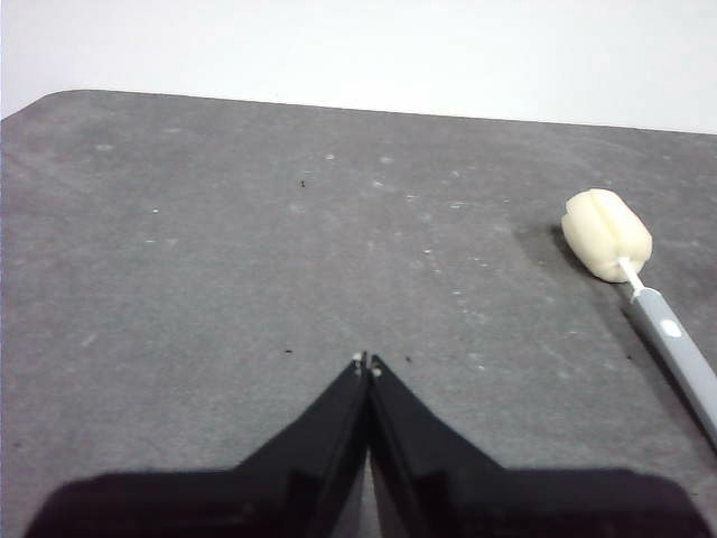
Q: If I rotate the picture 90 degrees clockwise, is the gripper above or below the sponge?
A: above
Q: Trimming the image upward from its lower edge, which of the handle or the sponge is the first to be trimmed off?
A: the handle
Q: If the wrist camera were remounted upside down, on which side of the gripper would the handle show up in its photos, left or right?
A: left
